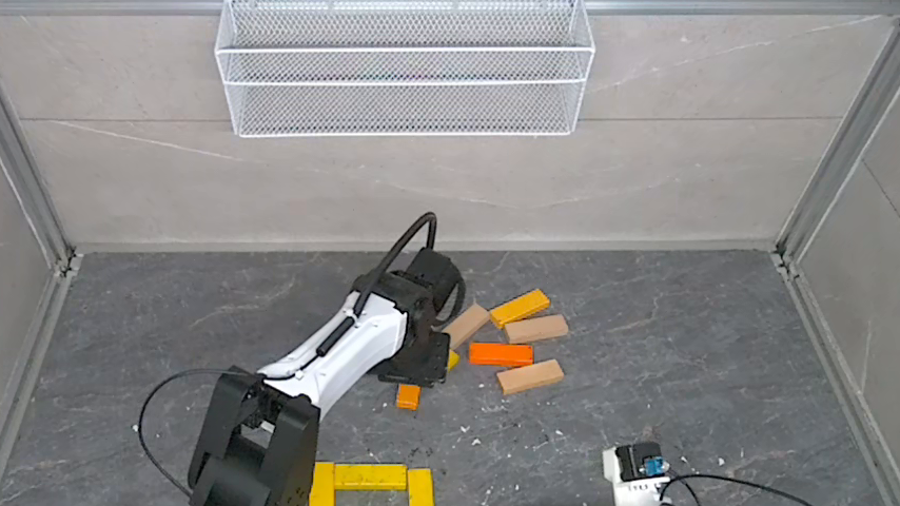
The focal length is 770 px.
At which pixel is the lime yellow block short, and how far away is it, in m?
(421, 482), 0.960 m
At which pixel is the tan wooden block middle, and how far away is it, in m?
(540, 327), 1.127 m
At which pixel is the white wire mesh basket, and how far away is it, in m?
(287, 76), 0.898 m
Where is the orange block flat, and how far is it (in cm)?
(476, 353), 109.1 cm
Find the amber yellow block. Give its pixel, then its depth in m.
(529, 303), 1.158 m
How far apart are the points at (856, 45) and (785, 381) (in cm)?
45.4
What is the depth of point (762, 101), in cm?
106.6
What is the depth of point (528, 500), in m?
0.959
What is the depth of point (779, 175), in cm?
117.5
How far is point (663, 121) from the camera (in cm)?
109.1
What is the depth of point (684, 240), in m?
1.260
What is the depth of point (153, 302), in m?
1.169
